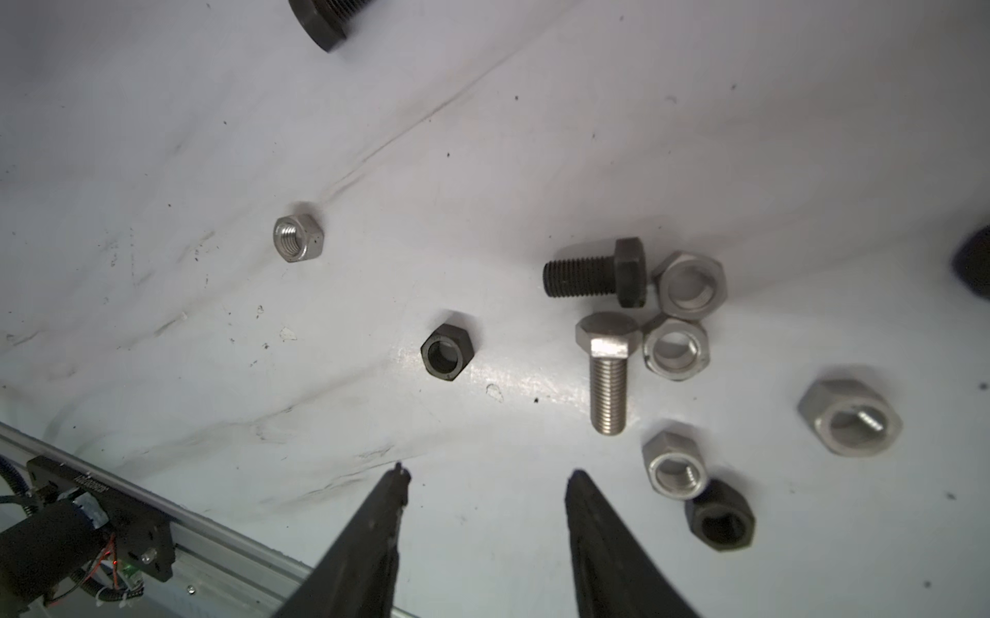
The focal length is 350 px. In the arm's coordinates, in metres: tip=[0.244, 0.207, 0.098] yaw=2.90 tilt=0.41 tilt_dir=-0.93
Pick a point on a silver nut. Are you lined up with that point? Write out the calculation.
Silver nut: pixel (854, 421)
Spot straight below the gripper: (533, 364)
Offset right in the image ≈ 0.125 m
Offset up in the image ≈ -0.004 m
Image right, in the arm's axes = (cos(yaw), sin(yaw)) = (cos(2.90), sin(2.90)) = (-0.971, 0.239)
Image up, in the arm's axes = (-sin(yaw), cos(yaw)) = (-0.239, -0.971)
Move = offset right × image right + offset up × image up = 0.125 × (-0.971, 0.239) + (-0.004) × (-0.239, -0.971) = (-0.120, 0.034) m
Target = tip + move = (0.244, 0.207) + (-0.120, 0.034) = (0.124, 0.241) m
Length of the move = √((-0.120)² + 0.034²) = 0.125 m
Lined up (within 0.02 m)? 0.125 ≥ 0.02, so no
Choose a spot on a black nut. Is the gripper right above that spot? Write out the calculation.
Black nut: pixel (720, 516)
Spot straight below the gripper: (533, 364)
Offset right in the image ≈ 0.085 m
Offset up in the image ≈ -0.054 m
Image right, in the arm's axes = (cos(yaw), sin(yaw)) = (cos(2.90), sin(2.90)) = (-0.971, 0.239)
Image up, in the arm's axes = (-sin(yaw), cos(yaw)) = (-0.239, -0.971)
Move = offset right × image right + offset up × image up = 0.085 × (-0.971, 0.239) + (-0.054) × (-0.239, -0.971) = (-0.070, 0.073) m
Target = tip + move = (0.244, 0.207) + (-0.070, 0.073) = (0.174, 0.280) m
Length of the move = √((-0.070)² + 0.073²) = 0.101 m
Lined up (within 0.02 m)? 0.101 ≥ 0.02, so no
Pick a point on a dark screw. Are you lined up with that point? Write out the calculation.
Dark screw: pixel (610, 273)
Spot straight below the gripper: (533, 364)
Offset right in the image ≈ 0.032 m
Offset up in the image ≈ 0.048 m
Image right, in the arm's axes = (cos(yaw), sin(yaw)) = (cos(2.90), sin(2.90)) = (-0.971, 0.239)
Image up, in the arm's axes = (-sin(yaw), cos(yaw)) = (-0.239, -0.971)
Move = offset right × image right + offset up × image up = 0.032 × (-0.971, 0.239) + 0.048 × (-0.239, -0.971) = (-0.043, -0.039) m
Target = tip + move = (0.244, 0.207) + (-0.043, -0.039) = (0.201, 0.168) m
Length of the move = √((-0.043)² + (-0.039)²) = 0.058 m
Lined up (within 0.02 m)? 0.058 ≥ 0.02, so no
